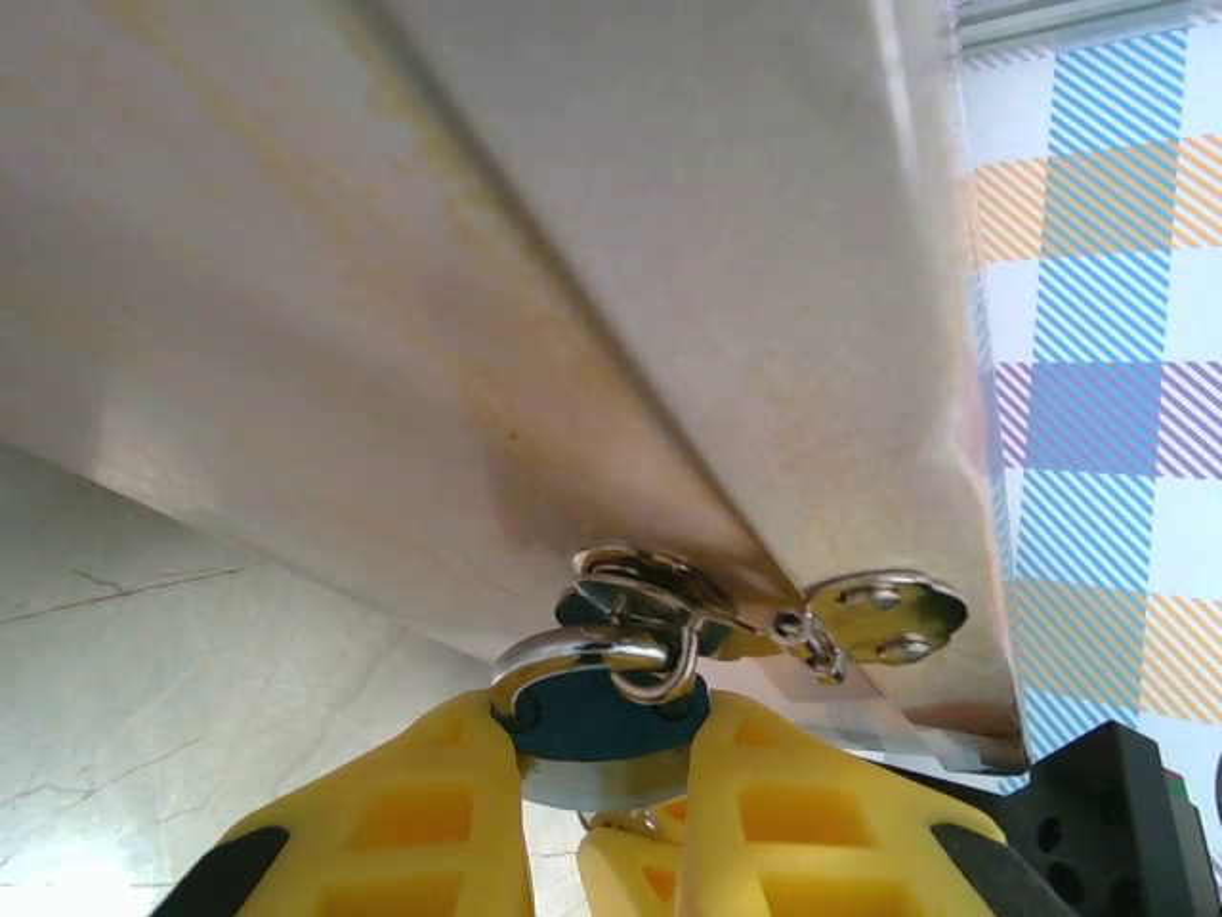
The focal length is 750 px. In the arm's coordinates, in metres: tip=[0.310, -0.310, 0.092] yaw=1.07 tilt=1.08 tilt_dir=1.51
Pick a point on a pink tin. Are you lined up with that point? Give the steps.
Pink tin: pixel (573, 289)
Where the gripper would land if it went straight down: (250, 653)
Error right in the image ≈ -0.039 m (measured in the arm's xy plane; from this camera angle, the point appears right of the landing spot)
Error up in the image ≈ 0.048 m
Image right, in the arm's axes = (cos(yaw), sin(yaw)) = (cos(1.07), sin(1.07)) = (0.480, 0.877)
Image up, in the arm's axes = (-sin(yaw), cos(yaw)) = (-0.877, 0.480)
Move = error right × image right + error up × image up = -0.039 × (0.480, 0.877) + 0.048 × (-0.877, 0.480) = (-0.061, -0.011) m
Goal = tip + move = (0.310, -0.310) + (-0.061, -0.011) = (0.249, -0.321) m
Distance to move = √((-0.061)² + (-0.011)²) = 0.062 m
Lined up (within 0.02 m)? 0.062 ≥ 0.02, so no
